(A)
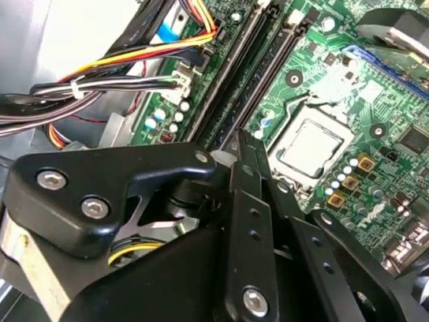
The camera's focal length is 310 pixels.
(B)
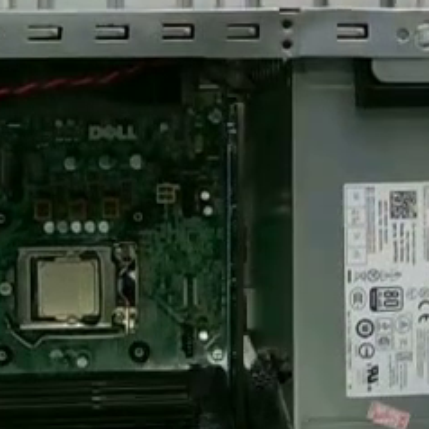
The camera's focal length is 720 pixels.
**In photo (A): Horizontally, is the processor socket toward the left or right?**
right

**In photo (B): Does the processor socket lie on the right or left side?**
left

